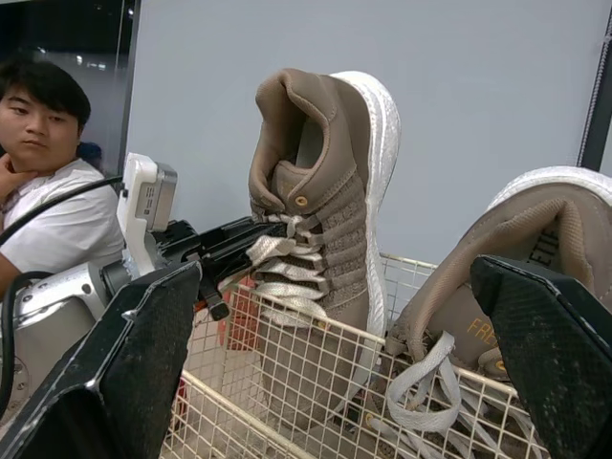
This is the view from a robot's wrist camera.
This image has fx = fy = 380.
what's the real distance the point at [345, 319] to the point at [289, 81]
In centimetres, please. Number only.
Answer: 15.0
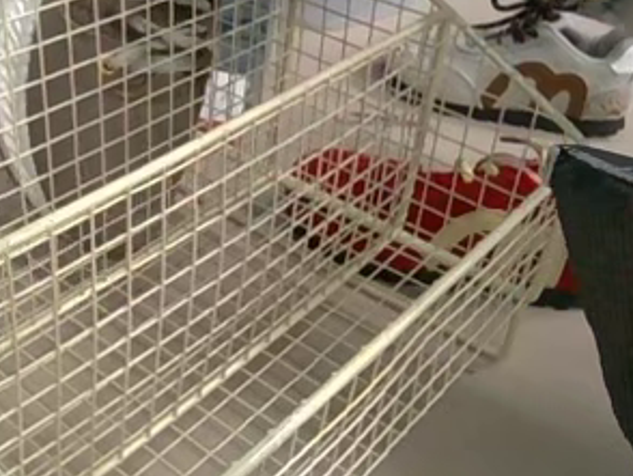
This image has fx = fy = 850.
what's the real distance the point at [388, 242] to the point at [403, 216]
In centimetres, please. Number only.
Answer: 1.4
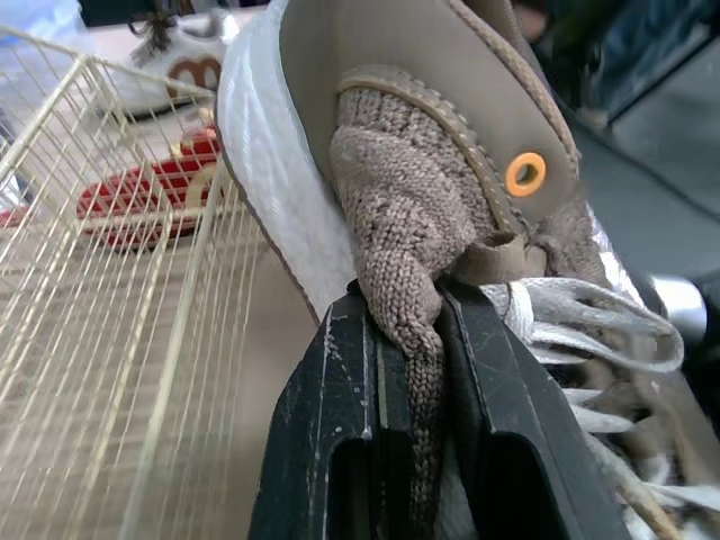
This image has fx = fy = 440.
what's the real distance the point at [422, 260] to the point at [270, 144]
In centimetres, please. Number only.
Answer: 6.2
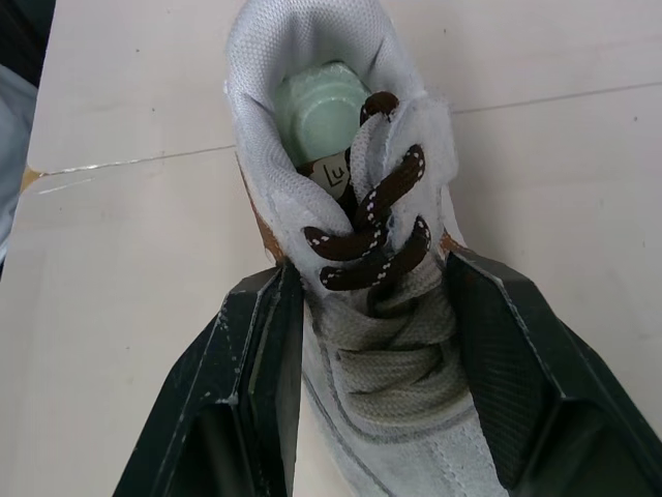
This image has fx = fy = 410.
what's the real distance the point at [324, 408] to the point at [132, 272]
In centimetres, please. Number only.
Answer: 9.9
